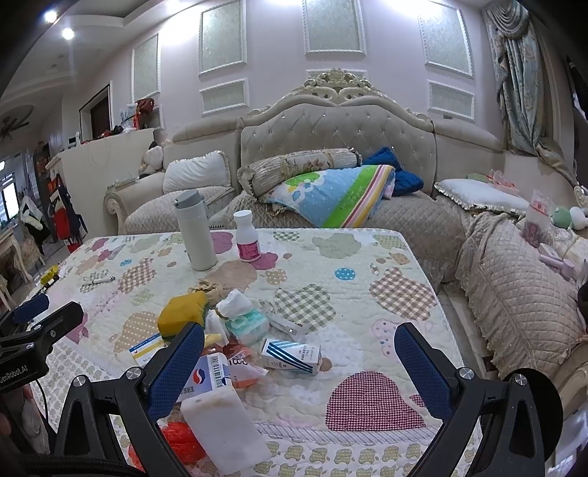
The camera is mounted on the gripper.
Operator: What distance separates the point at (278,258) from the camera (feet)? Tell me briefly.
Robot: 1.6 feet or so.
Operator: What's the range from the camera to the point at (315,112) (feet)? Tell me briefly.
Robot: Close to 4.4 feet.
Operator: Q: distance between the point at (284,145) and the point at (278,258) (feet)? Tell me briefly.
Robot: Around 4.0 feet.
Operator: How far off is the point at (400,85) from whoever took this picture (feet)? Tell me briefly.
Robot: It's roughly 4.1 feet from the lens.
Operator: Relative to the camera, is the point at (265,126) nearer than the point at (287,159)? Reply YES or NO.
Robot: NO
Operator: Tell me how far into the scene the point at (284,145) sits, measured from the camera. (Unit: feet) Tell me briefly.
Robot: That's 4.7 feet.
